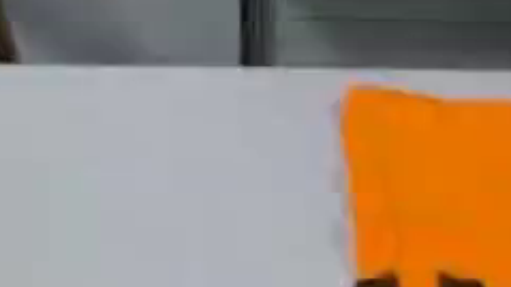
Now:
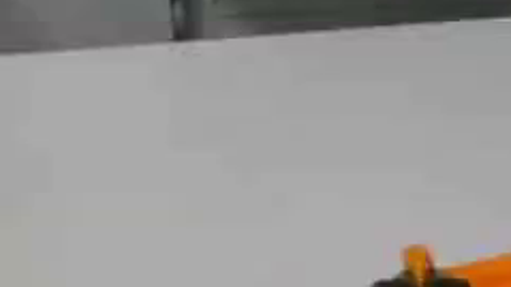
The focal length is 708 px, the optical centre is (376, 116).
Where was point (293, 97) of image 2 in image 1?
[346, 154]
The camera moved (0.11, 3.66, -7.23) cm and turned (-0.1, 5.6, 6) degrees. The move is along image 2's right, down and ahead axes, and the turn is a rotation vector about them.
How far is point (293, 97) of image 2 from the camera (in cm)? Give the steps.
Same point in image 1: (346, 154)
Lens distortion: small
Without the rotation = (346, 154) rotated by (0.1, -5.6, -6) degrees = (280, 160)
Disparity in y = 160 - 97 = 63 px
Pixels from centre = 160 - 116 = 44 px
Depth = (focal length * move down - pixels from centre * move ahead) / disparity = (708 * 3.66 - 44 * (-7.23)) / 63 = (2591.28 - (-318.12)) / 63 = 2909.4 / 63 = 46.2 cm
